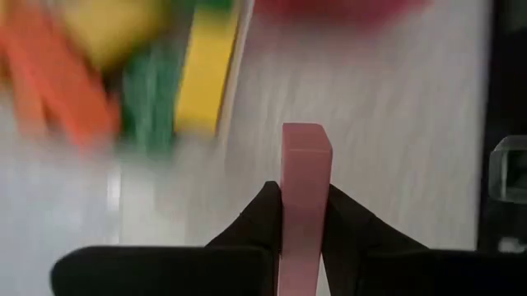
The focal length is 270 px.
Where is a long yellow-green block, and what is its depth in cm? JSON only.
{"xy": [215, 25], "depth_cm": 15.4}
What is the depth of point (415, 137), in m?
0.22
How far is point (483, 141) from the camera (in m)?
0.23
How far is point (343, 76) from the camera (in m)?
0.21
